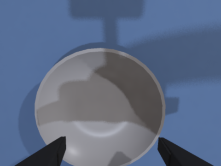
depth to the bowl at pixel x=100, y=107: 18.2 centimeters
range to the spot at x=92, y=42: 17.0 centimeters
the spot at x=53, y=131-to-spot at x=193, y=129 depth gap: 2.7 centimeters
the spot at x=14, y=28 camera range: 16.2 centimeters
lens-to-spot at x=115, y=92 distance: 17.9 centimeters
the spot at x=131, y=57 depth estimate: 15.0 centimeters
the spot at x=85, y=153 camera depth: 18.1 centimeters
